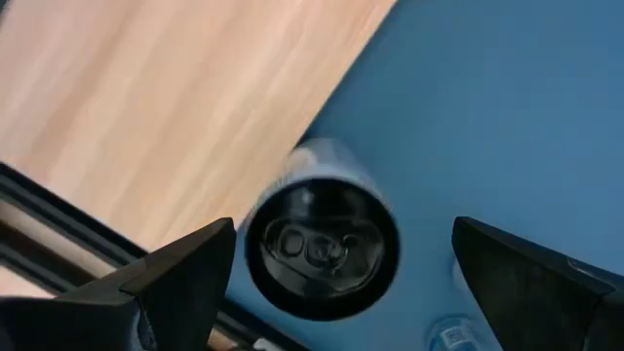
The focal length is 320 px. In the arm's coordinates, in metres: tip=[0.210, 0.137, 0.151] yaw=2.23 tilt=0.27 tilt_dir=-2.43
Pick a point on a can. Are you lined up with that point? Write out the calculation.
Can: pixel (322, 239)
Spot straight below the gripper: (344, 234)
Gap right in the image: about -0.008 m
Gap up in the image: about -0.002 m
Image right, in the arm's axes = (cos(yaw), sin(yaw)) = (cos(2.23), sin(2.23)) = (-0.612, 0.790)
Image up, in the arm's axes = (-sin(yaw), cos(yaw)) = (-0.790, -0.612)
Move = gap right * image right + gap up * image up = -0.008 * (-0.612, 0.790) + (-0.002) * (-0.790, -0.612) = (0.006, -0.005) m
Target = tip + move = (0.210, 0.137) + (0.006, -0.005) = (0.216, 0.132) m
Distance to move = sqrt(0.006^2 + (-0.005)^2) = 0.008 m
Lined up (within 0.02 m)? 0.008 < 0.02, so yes
